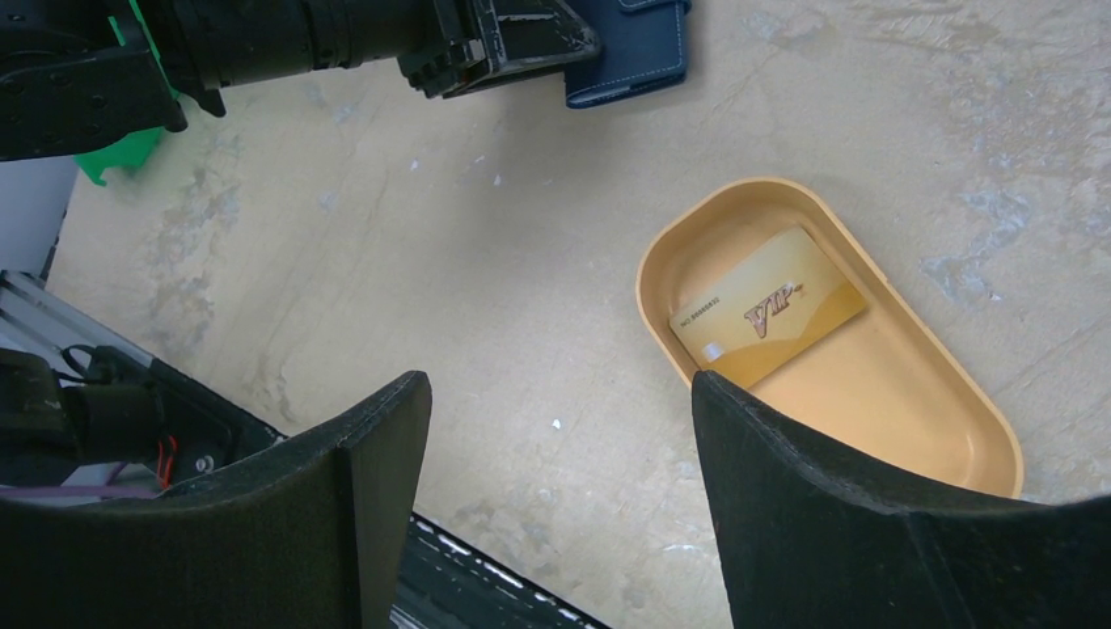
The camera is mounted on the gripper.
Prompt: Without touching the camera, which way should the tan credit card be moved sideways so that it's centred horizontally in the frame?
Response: left

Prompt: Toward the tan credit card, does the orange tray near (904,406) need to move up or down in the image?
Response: up

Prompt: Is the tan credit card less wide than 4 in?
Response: yep

